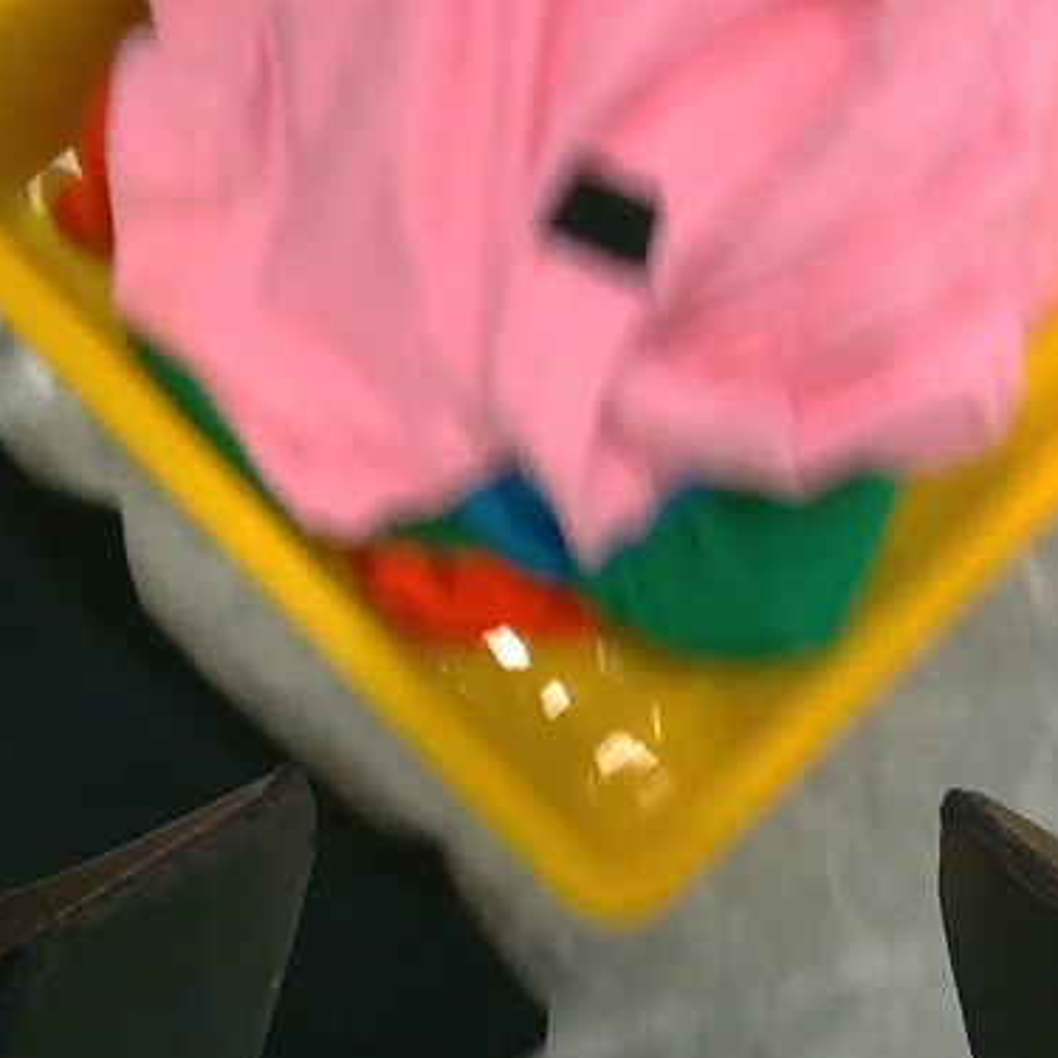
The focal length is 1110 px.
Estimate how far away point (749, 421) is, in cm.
23.2
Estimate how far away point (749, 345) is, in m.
0.232
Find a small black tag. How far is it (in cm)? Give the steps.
Pixel: (596, 213)
Endpoints: (562, 198), (650, 236)
Size in the image = √((650 − 562)² + (236 − 198)²) = 96 px
True size ≈ 1.7 cm
Depth = focal length × true size / size in the image = 1110 × 1.7 / 96 = 19.7 cm
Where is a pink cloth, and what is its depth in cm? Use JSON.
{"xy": [884, 176], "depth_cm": 21.8}
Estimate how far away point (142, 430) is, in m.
0.231
